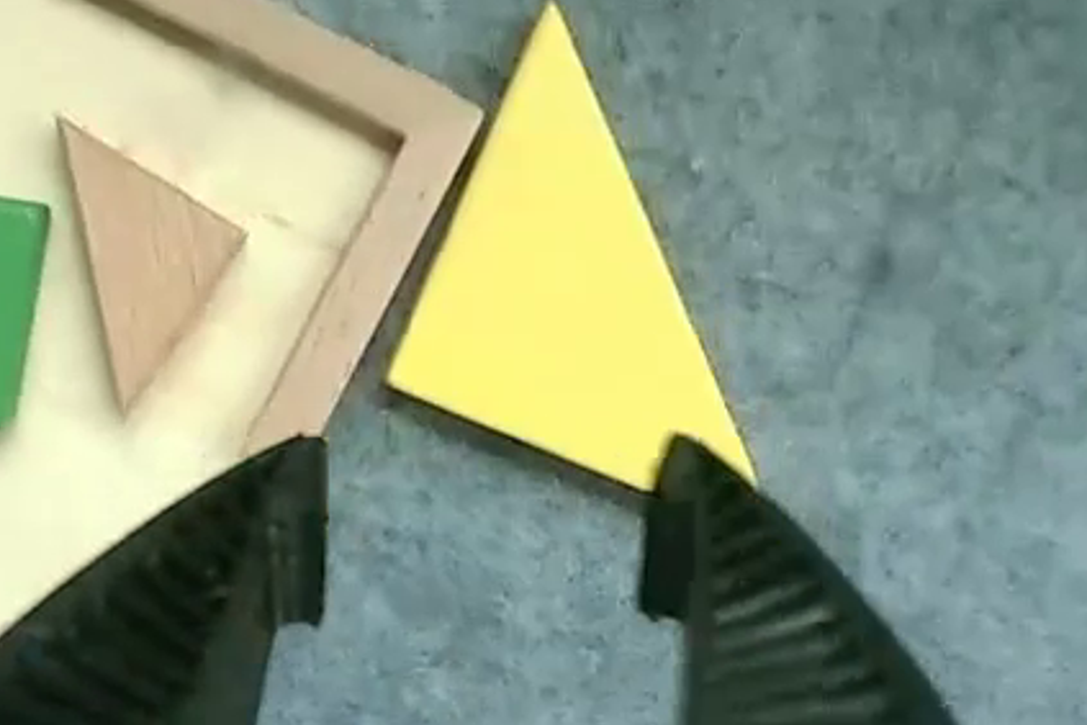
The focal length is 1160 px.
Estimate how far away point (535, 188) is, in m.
0.185
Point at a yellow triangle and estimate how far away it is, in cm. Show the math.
Pixel: (551, 335)
Edge pixels: (402, 345), (654, 239)
Span in pixels = √((654 - 402)² + (345 - 239)²) = 273 px
Actual span ≈ 4.4 cm
Depth = focal length × actual span / span in pixels = 1160 × 4.4 / 273 = 18.7 cm
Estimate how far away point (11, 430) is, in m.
0.182
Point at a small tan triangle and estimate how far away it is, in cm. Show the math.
Pixel: (160, 253)
Edge pixels: (91, 265), (242, 233)
Span in pixels = √((242 - 91)² + (265 - 233)²) = 154 px
Actual span ≈ 2.3 cm
Depth = focal length × actual span / span in pixels = 1160 × 2.3 / 154 = 17.3 cm
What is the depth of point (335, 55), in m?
0.184
